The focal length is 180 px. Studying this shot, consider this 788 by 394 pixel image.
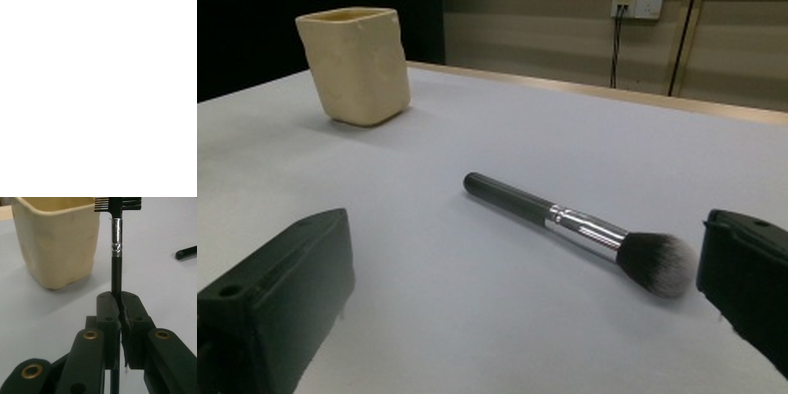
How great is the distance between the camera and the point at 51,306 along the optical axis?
0.226 meters

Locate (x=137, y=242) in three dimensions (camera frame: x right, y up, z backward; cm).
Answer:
(7.6, 10.3, -34.5)

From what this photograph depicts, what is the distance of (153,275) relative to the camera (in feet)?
0.952

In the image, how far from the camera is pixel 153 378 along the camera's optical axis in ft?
0.230

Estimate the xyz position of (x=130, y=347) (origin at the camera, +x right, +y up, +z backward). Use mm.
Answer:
(14, -23, -79)

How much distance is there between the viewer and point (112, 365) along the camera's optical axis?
81 millimetres

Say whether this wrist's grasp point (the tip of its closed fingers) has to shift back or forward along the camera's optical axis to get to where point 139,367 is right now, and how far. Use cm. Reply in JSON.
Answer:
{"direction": "back", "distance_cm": 3.3}

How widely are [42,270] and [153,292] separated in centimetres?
16.0

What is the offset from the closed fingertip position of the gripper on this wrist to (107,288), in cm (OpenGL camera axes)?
(0.2, 1.8, -14.6)

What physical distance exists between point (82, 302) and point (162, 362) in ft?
0.600

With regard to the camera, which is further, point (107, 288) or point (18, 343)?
point (107, 288)

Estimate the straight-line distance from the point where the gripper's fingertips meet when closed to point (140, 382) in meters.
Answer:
0.112

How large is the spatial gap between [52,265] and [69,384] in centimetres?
17.0

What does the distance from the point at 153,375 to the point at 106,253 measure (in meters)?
0.262

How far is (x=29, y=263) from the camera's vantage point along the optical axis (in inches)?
8.99

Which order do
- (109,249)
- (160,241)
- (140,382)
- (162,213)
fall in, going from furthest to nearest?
(162,213) > (160,241) > (109,249) > (140,382)

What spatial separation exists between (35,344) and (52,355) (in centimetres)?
2.3

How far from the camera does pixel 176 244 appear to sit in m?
0.361

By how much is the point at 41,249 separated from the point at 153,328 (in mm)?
149

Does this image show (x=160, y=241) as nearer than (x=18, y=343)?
No

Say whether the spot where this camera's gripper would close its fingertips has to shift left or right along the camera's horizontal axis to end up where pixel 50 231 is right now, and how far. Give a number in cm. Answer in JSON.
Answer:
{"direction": "left", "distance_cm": 5.6}

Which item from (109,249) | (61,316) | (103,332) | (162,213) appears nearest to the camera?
(103,332)

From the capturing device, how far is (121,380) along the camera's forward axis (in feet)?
0.592

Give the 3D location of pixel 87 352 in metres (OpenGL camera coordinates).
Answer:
(-0.004, -0.020, -0.062)

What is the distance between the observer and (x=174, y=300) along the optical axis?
261mm

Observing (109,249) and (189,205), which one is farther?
(189,205)

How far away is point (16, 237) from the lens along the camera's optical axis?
30.5cm
